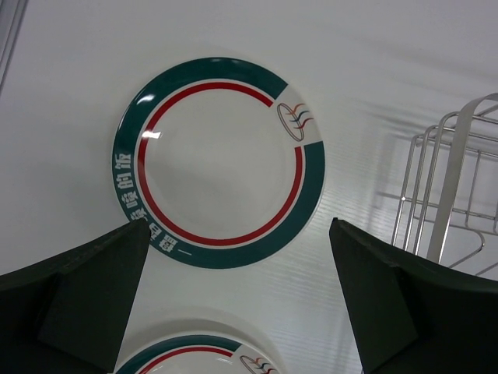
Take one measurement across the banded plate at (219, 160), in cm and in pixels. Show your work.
Real size ≈ 20.3 cm
Opposite edges: (146, 84), (290, 241)
Size in the image = √((290 - 146)² + (241 - 84)²) = 213 px
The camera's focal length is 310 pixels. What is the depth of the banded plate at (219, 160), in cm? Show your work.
Distance from the camera = focal length · real size / size in the image = 310 · 20.3 / 213 = 29.5 cm
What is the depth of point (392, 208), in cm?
31.7
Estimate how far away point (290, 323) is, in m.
0.312
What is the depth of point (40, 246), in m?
0.292
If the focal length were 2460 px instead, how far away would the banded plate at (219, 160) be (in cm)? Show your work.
Distance from the camera = focal length · real size / size in the image = 2460 · 20.3 / 213 = 234.5 cm
